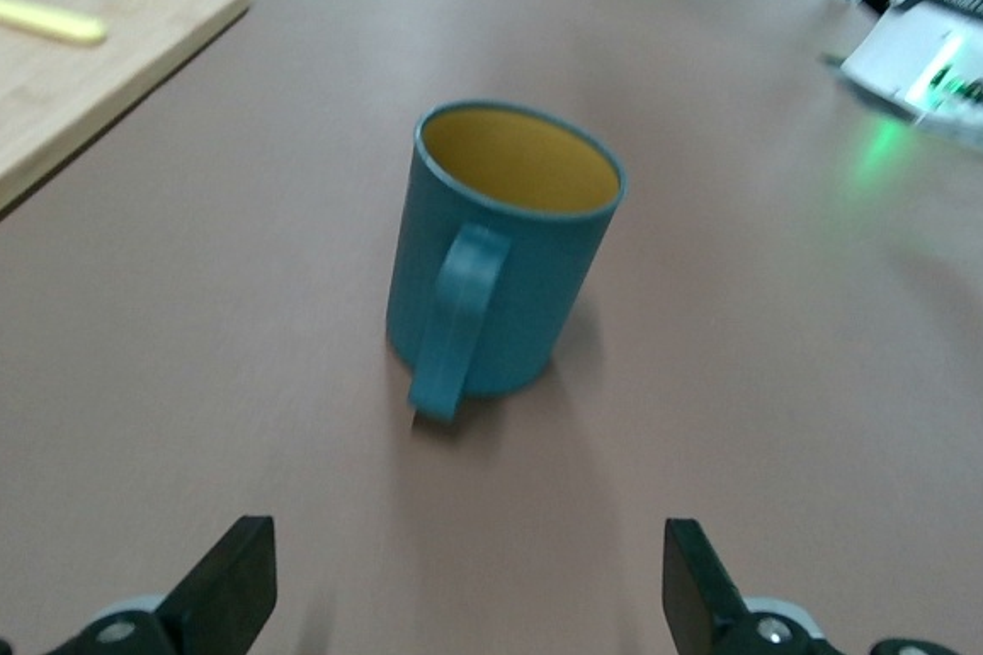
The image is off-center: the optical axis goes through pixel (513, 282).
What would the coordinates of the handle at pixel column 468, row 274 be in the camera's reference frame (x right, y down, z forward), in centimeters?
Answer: (-1.5, -0.3, 21.2)
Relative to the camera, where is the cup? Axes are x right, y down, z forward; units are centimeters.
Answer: (0.6, -1.5, 22.1)
